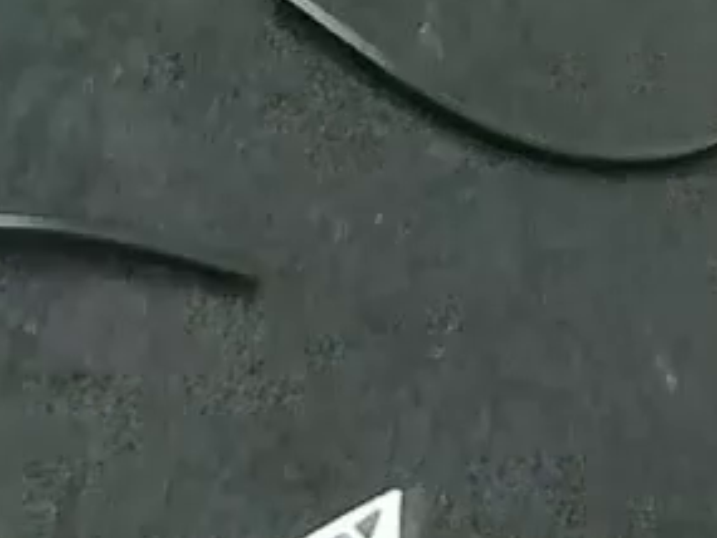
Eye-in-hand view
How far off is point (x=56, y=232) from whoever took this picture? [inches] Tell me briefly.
Point (x=56, y=232) is at a depth of 7.6in.
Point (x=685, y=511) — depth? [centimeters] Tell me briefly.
From the lens, point (x=685, y=511) is about 20.4cm away.
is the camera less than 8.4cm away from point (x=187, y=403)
Nope.
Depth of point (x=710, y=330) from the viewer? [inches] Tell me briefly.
Looking through the camera, point (x=710, y=330) is about 9.0in away.
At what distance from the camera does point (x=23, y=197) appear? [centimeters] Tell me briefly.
Point (x=23, y=197) sits 19.7cm from the camera.
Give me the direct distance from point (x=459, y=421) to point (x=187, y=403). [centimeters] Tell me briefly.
In the real scene, point (x=459, y=421) and point (x=187, y=403) are separated by 4.7cm, point to point.
